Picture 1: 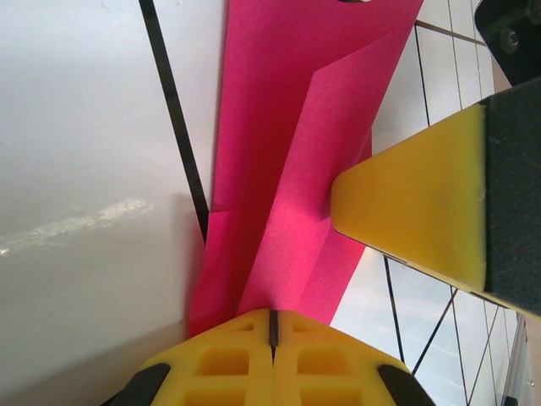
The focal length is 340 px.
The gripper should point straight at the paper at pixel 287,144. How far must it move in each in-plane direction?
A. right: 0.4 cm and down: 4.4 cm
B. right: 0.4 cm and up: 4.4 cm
B.
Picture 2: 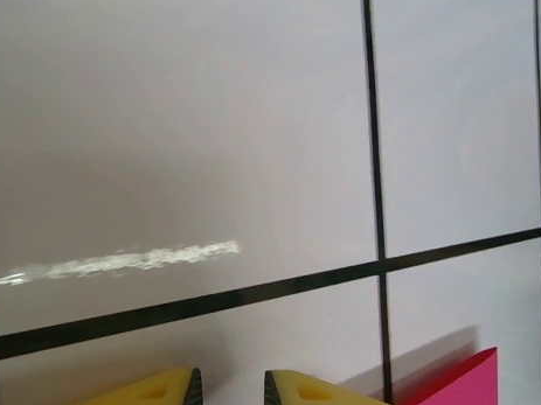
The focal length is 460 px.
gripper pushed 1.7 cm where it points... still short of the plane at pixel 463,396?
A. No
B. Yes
B.
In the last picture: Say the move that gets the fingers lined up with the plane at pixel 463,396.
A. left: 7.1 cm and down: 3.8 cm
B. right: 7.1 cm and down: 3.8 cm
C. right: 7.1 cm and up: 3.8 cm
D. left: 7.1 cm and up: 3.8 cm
B.
